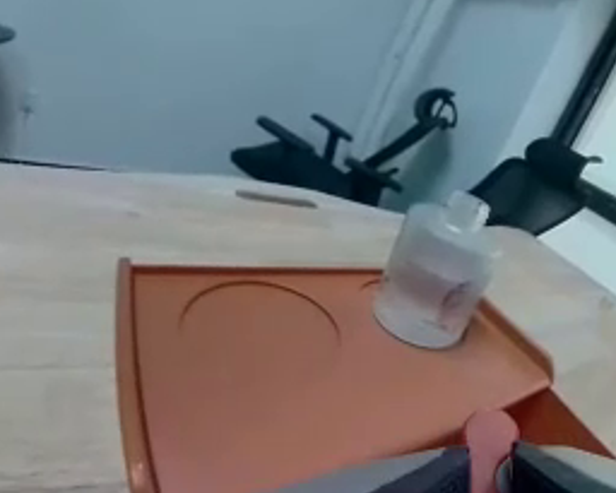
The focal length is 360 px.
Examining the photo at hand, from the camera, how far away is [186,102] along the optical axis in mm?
1825

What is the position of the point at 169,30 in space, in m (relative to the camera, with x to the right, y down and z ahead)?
(-0.680, -0.943, 1.634)

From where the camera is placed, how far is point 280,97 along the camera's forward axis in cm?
192.1

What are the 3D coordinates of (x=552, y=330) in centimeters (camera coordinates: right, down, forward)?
(32.2, 11.8, 40.9)

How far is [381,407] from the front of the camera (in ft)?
0.536

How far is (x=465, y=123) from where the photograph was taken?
4.890 feet

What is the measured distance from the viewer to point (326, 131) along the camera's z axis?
2070mm

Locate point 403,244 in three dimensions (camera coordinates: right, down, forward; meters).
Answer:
(0.053, -0.002, 0.206)

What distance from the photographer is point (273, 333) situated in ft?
0.642

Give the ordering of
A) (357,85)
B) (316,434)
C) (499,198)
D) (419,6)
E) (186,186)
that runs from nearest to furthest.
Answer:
(316,434)
(186,186)
(499,198)
(419,6)
(357,85)

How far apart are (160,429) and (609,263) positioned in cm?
152.3

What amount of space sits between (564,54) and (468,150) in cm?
58.0

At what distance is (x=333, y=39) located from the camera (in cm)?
183.2

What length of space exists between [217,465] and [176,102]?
194.4 cm

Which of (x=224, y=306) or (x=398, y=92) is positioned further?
(x=398, y=92)

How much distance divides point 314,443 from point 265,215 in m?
0.371

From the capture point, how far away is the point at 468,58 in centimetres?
151.3

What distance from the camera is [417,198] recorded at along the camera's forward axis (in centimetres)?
173.8

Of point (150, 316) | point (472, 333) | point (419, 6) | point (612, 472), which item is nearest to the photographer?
point (612, 472)

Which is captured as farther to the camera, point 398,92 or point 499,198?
point 398,92

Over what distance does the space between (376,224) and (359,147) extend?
55.99 inches

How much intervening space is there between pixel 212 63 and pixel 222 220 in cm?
159.7

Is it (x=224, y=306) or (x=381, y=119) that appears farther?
(x=381, y=119)
